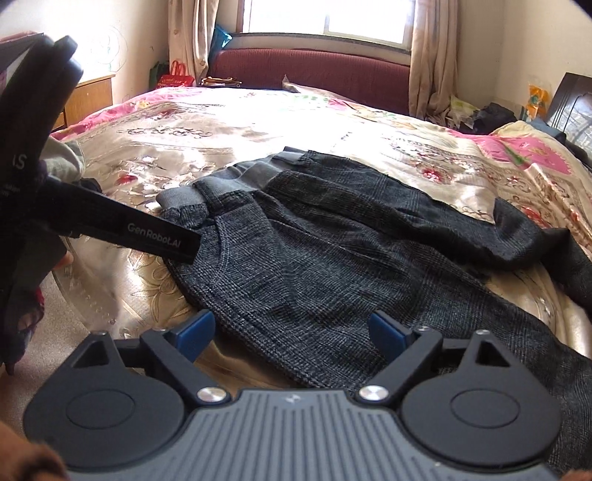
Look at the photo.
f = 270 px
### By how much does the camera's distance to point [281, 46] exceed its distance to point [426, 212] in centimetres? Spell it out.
one hundred forty-six centimetres

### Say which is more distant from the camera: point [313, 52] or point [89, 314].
point [313, 52]

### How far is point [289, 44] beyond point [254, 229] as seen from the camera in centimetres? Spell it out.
one hundred fifty-four centimetres

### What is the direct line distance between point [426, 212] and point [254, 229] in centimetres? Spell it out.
twenty-three centimetres

